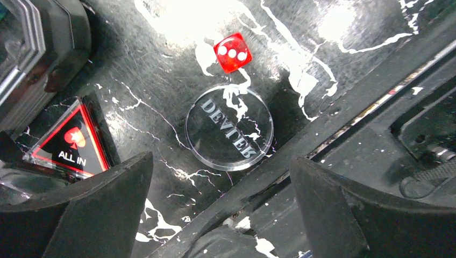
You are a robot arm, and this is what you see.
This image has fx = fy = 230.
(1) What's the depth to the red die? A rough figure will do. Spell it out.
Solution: Thirteen centimetres.
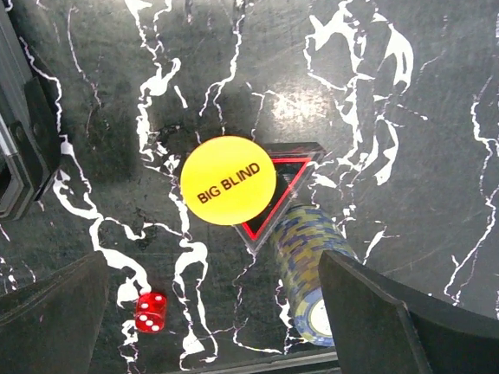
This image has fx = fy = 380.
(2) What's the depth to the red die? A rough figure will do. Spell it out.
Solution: Twenty-three centimetres.
